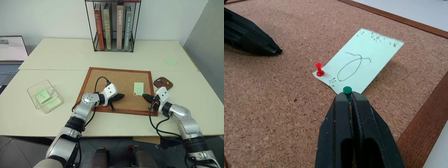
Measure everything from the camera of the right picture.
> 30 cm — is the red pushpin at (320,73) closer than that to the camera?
Yep
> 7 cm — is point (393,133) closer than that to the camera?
Nope
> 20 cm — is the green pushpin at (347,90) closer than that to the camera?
Yep
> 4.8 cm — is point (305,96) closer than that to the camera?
Nope
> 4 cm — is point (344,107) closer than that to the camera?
Nope
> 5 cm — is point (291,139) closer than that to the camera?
Nope
